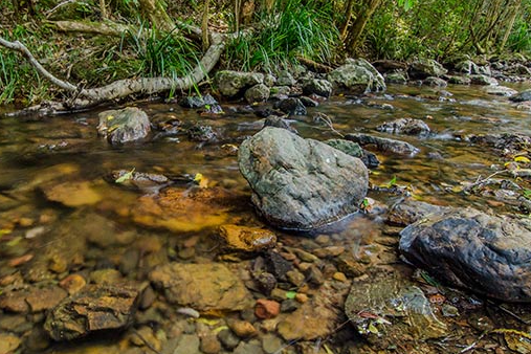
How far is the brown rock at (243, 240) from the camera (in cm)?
203.7
